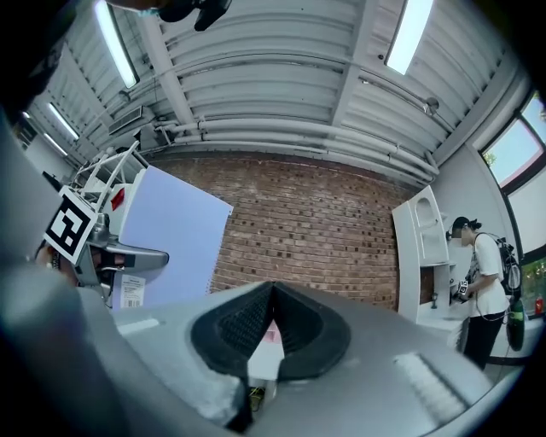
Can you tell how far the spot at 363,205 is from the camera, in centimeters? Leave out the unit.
126.6
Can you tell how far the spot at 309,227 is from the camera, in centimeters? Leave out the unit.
117.5
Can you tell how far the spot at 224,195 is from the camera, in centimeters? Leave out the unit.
130.3
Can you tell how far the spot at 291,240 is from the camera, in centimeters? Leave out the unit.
113.1
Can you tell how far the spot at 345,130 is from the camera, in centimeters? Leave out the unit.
107.8
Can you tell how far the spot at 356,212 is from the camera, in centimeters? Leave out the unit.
123.1
